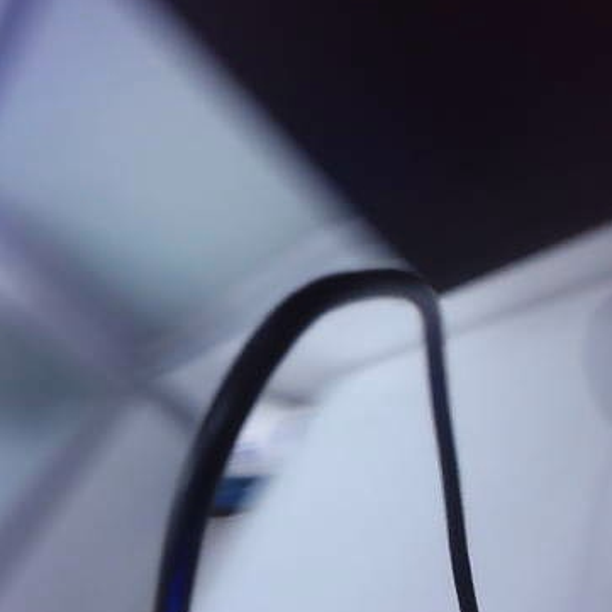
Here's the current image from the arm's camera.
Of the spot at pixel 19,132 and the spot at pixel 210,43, the spot at pixel 210,43 is lower.
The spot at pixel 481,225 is 100 mm above the table.
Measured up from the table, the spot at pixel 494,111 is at 137 mm.
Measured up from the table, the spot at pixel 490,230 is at 97 mm.
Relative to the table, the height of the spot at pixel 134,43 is 267 mm.
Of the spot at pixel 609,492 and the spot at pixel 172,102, the spot at pixel 172,102 is higher.
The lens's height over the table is 211 mm.
